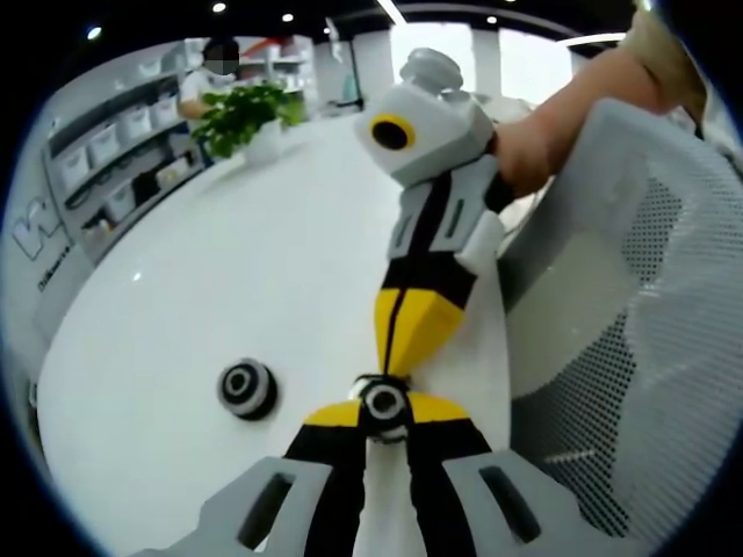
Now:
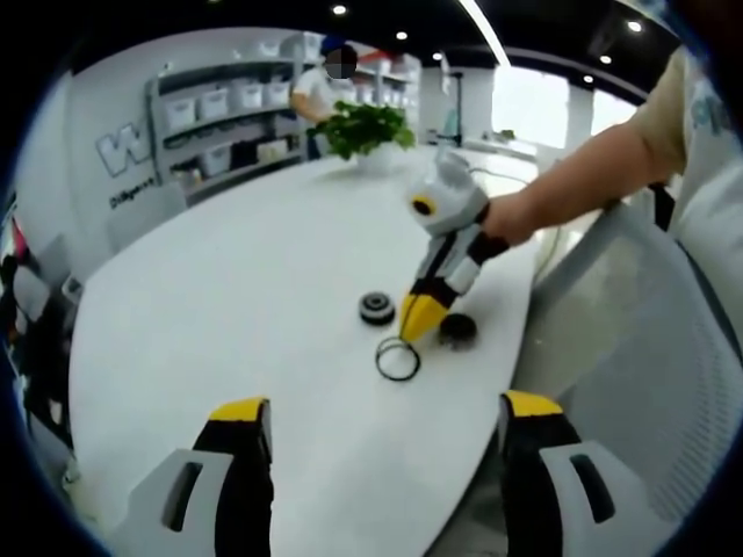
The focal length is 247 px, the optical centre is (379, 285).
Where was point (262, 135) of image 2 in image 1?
[161, 159]
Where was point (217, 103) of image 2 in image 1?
[107, 143]
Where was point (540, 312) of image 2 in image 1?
[520, 293]
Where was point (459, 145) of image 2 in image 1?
[361, 109]
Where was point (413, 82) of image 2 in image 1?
[306, 61]
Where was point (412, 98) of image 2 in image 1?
[308, 77]
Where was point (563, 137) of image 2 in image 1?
[473, 82]
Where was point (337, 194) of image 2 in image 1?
[219, 201]
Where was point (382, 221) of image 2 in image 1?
[264, 219]
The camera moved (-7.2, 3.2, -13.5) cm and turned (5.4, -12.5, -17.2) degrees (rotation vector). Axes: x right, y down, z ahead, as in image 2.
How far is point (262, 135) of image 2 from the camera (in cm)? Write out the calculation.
In image 1: (161, 159)
Lens distortion: too large to triangulate
Depth by eye ≈ 216.8 cm
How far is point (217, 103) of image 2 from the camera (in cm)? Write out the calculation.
In image 1: (107, 143)
Lens distortion: too large to triangulate
Depth by eye ≈ 126.1 cm
